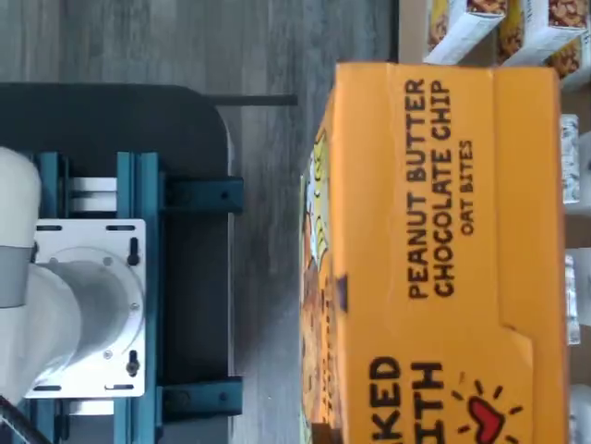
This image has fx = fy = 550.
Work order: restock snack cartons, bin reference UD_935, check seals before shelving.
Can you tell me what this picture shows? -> An orange carton of oat bites is close to the camera above a gray wood-look floor, with a white robot base mounted on a dark frame to the left and more packages on the right.
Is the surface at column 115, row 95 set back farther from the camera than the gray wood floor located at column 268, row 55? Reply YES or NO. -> NO
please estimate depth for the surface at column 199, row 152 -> 68.5 cm
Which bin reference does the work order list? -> UD_935
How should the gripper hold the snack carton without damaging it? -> Grip it gently on opposite flat sides so the cardboard doesn't crush.
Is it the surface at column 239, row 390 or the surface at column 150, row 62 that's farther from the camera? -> The surface at column 150, row 62
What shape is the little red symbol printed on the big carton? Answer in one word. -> Heart
